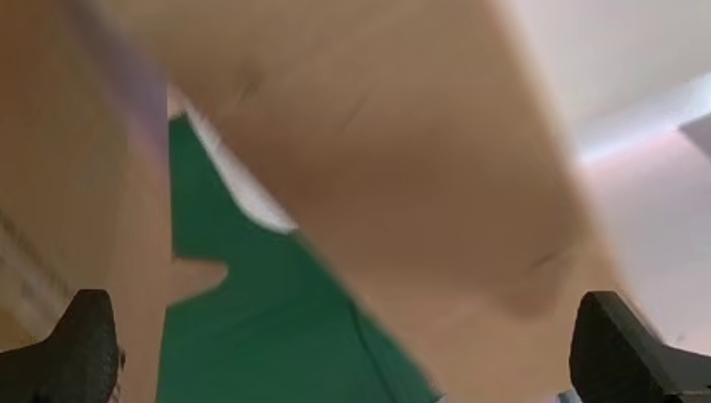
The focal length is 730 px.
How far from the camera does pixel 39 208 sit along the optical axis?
0.776ft

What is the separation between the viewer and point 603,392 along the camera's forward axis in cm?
14.6

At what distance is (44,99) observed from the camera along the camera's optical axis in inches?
10.57

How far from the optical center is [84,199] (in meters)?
0.27

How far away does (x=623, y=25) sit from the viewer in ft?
1.33

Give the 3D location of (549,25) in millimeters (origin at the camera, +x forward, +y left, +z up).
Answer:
(394, -99, 89)

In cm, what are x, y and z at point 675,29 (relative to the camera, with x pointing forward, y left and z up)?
(41.6, -17.1, 9.2)

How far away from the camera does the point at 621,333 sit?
0.14 meters

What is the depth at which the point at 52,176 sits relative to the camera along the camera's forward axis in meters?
0.25

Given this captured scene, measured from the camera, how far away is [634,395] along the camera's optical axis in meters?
0.13

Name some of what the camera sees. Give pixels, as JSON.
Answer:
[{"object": "box", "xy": [397, 119]}]
